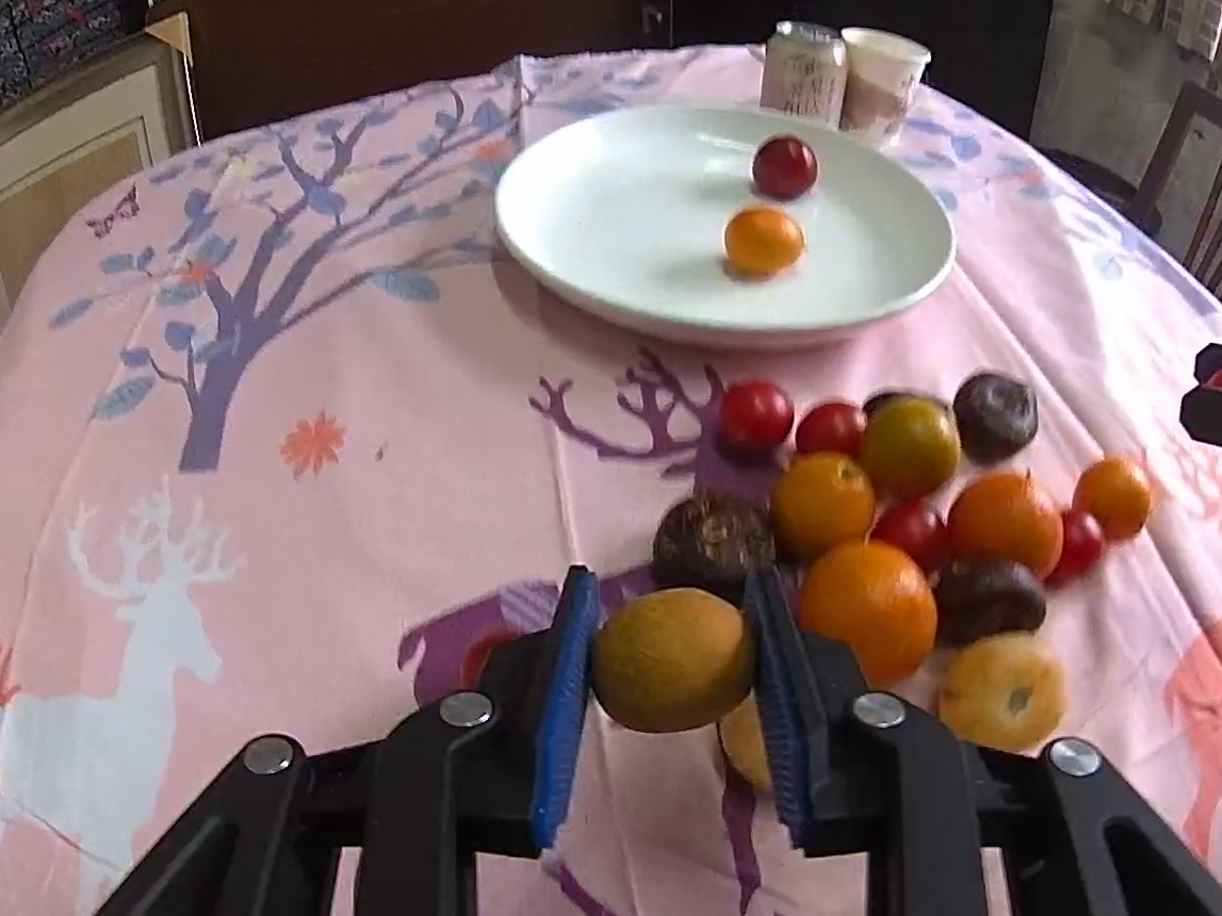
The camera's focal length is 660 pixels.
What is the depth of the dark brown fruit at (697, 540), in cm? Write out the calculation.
Real span ≈ 4.0 cm
Edges: (656, 532), (774, 556)
Span in the image = √((774 - 656)² + (556 - 532)²) = 120 px
Depth = focal length · real span / span in the image = 660 · 4.0 / 120 = 22.0 cm
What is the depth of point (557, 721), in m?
0.074
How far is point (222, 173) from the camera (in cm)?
42.3
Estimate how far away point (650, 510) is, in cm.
24.4
